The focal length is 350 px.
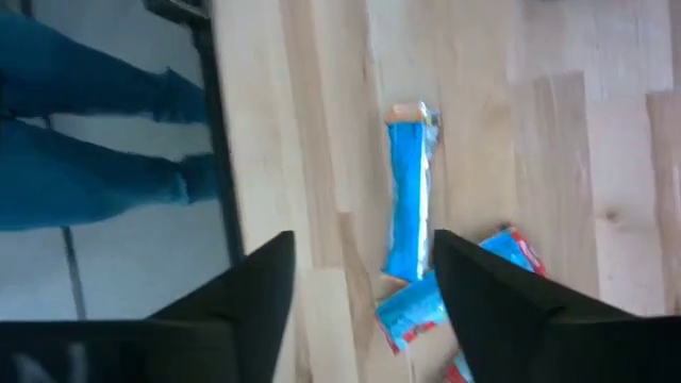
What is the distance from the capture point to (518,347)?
67mm

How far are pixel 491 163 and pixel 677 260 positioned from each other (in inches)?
4.74

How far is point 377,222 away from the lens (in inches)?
10.73

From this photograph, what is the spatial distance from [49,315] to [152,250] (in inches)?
29.45

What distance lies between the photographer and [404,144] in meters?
0.238

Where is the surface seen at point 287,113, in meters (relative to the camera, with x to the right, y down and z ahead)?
(-0.042, -0.063, 0.291)

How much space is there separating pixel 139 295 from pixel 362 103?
1.645 meters

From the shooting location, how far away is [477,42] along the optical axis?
235 mm

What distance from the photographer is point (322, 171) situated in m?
0.285

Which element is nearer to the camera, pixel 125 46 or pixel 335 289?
pixel 335 289

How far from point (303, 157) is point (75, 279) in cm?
193.9

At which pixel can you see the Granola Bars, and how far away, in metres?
(405, 197), 0.240 metres

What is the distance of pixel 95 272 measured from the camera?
1.621m

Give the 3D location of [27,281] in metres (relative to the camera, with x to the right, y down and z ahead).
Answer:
(-1.482, 0.442, 1.639)

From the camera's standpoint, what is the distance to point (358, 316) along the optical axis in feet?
0.938

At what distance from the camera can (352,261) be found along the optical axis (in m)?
0.283

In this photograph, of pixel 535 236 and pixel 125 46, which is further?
pixel 125 46
